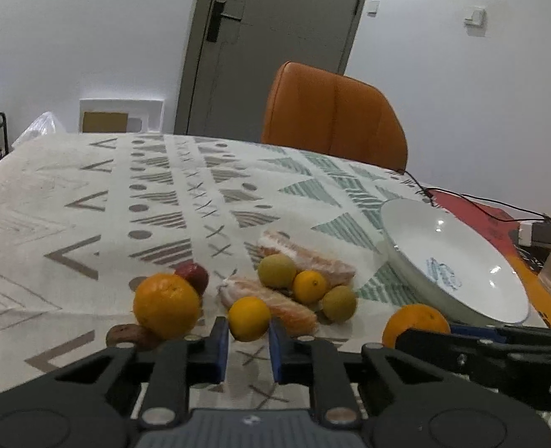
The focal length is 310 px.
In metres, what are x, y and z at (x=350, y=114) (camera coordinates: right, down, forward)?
(0.217, -0.313, 0.838)

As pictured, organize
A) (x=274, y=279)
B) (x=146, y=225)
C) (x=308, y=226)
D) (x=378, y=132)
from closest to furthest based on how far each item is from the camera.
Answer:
(x=274, y=279) → (x=146, y=225) → (x=308, y=226) → (x=378, y=132)

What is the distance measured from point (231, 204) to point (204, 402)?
0.678 feet

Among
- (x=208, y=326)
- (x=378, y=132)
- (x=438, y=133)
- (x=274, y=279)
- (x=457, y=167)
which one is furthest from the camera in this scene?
(x=438, y=133)

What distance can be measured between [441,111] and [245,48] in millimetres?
1017

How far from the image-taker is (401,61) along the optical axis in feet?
4.111

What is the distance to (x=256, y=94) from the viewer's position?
5.328ft

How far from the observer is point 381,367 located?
0.079 metres

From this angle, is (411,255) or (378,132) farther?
(378,132)

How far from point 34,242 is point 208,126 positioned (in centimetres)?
156.5

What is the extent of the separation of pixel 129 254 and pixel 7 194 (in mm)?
180

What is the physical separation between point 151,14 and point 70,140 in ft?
4.210

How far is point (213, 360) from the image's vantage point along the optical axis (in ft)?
0.296

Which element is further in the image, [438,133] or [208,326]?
[438,133]

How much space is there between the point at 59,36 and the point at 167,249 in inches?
64.70

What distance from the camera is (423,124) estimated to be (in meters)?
1.170

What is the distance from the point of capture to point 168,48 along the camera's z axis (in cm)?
134.1

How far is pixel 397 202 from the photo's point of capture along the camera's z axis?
35.6cm

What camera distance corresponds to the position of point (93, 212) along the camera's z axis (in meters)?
0.244

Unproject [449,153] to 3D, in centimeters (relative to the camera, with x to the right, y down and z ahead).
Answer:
(67.3, -28.2, 104.8)

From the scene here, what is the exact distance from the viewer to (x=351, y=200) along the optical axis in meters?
0.407

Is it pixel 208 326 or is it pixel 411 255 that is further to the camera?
pixel 411 255

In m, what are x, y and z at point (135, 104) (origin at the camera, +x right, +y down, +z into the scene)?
(-0.710, -0.638, 1.422)
